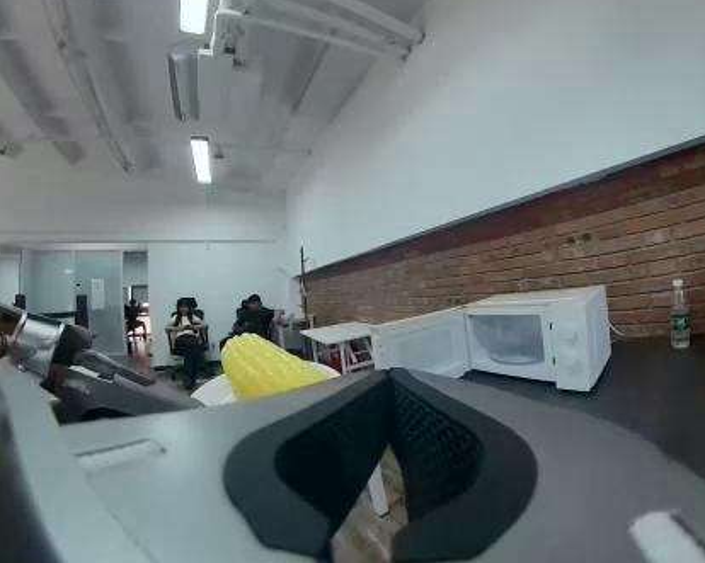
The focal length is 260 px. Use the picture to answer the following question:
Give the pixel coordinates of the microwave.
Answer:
[542, 335]

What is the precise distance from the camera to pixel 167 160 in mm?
3376

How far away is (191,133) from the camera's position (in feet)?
8.836

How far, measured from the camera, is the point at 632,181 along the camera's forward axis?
22.68 inches

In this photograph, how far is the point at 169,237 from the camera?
153.57 inches

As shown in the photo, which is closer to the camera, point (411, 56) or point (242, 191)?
point (411, 56)

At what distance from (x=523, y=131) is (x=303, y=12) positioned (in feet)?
4.925

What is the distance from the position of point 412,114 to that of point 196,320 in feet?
13.504

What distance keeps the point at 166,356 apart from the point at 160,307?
0.763 m

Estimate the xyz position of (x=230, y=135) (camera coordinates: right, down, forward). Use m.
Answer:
(-1.604, -1.783, 2.868)

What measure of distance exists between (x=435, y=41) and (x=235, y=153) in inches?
125.22

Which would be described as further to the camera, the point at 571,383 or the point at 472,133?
the point at 472,133

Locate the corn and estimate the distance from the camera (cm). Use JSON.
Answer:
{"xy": [266, 364], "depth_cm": 20.2}

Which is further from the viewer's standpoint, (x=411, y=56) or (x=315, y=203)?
(x=315, y=203)

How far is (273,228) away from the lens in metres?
4.577

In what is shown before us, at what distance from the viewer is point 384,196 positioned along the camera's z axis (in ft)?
6.122

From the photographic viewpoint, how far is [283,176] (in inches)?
162.65

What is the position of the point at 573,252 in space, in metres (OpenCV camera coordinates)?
(0.934, -0.098, 0.854)

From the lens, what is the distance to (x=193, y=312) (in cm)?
397.2
